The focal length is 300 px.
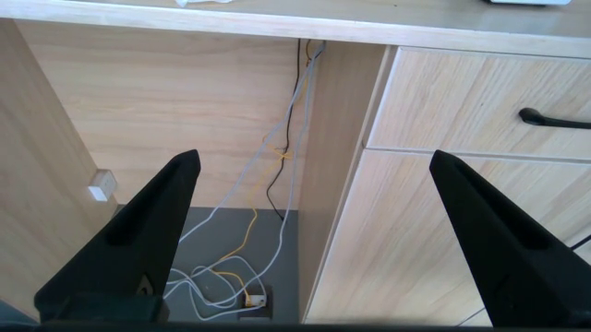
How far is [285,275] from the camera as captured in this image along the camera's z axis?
1.089m

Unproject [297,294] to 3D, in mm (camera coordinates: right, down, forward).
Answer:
(8, 405, 1050)

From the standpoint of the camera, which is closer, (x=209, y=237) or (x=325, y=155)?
(x=325, y=155)

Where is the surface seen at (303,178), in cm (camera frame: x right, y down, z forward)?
(2.7, 0.6, 104.6)

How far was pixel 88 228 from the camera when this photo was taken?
3.463ft

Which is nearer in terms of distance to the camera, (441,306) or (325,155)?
(325,155)

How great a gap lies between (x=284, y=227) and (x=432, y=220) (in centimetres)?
74.0

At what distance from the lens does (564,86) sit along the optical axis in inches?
12.50

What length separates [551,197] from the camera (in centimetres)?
47.5

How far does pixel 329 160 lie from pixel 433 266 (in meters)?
0.315

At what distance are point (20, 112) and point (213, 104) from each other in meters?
0.473

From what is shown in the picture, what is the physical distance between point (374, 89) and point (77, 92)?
2.972ft

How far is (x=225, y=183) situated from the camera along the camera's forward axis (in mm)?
1153

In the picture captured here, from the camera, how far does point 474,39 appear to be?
278 mm

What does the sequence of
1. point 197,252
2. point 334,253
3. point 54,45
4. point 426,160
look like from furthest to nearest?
1. point 197,252
2. point 54,45
3. point 334,253
4. point 426,160

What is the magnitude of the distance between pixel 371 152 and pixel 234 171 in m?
0.780

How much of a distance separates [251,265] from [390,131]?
0.873m

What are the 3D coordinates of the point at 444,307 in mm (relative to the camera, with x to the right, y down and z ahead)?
(388, 340, 795)

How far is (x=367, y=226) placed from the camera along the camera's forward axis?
52.9 cm

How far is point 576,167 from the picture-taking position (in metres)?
0.420

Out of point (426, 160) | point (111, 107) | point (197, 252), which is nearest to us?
point (426, 160)

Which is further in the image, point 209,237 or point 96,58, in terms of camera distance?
point 209,237

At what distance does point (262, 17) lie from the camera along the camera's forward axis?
0.269 m
